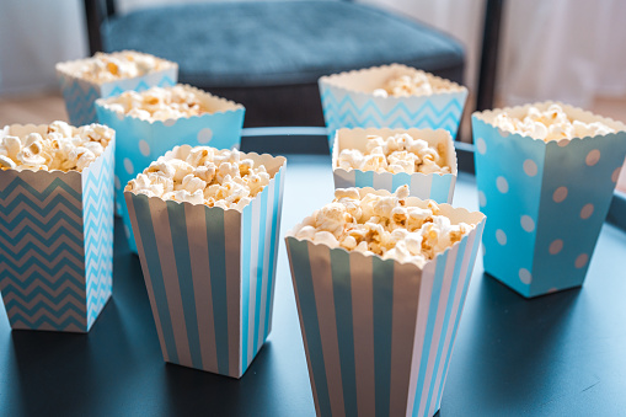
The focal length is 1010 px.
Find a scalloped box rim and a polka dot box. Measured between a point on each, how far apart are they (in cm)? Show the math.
Scalloped box rim: pixel (410, 202), depth ≈ 53.7 cm
Polka dot box: pixel (544, 201), depth ≈ 60.5 cm
Gap in the image plane ≈ 8.7 cm
Depth gap = 60.5 - 53.7 = 6.8 cm
Distance = √(gap in the image plane² + depth gap²) = √(8.7² + 6.8²) = 11.0 cm
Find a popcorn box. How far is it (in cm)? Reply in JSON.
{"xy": [210, 274], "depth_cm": 54.1}
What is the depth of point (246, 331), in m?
0.562
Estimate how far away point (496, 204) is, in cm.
64.2
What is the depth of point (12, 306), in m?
0.601
